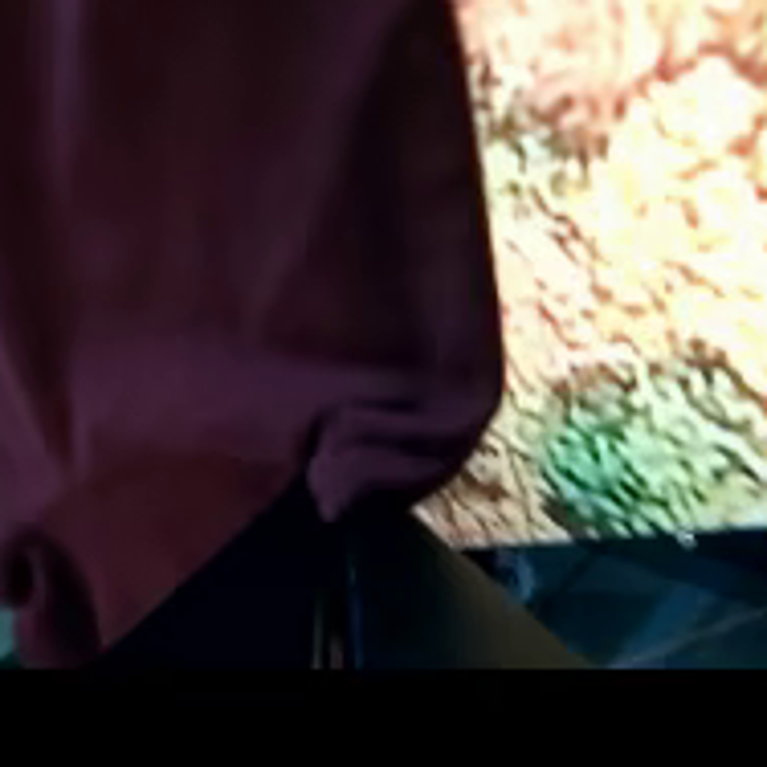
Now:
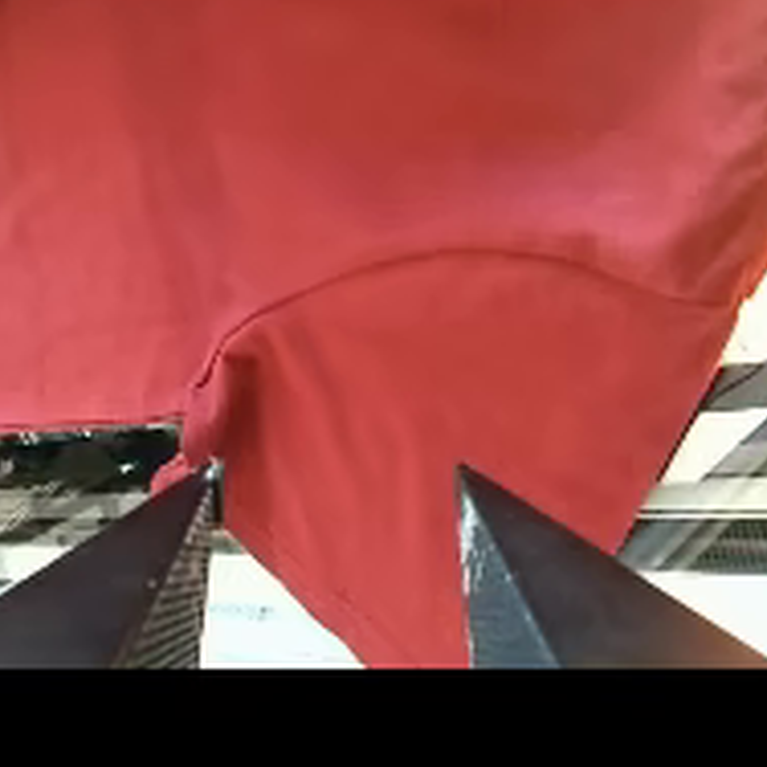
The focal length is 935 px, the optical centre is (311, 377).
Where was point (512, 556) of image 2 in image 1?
on the gripper
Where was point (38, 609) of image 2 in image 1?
on the gripper
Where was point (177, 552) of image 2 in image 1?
on the gripper
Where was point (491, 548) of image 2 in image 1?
on the gripper
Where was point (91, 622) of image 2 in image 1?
on the gripper
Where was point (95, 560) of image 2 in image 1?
on the gripper
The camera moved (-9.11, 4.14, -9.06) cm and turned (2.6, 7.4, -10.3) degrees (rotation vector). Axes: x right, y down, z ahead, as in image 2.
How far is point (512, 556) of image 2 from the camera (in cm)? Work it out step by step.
Match in image 1: it moves with the camera, so can't triangulate
Depth ≈ 12.7 cm
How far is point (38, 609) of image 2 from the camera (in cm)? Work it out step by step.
Match in image 1: it moves with the camera, so can't triangulate
Depth ≈ 11.0 cm
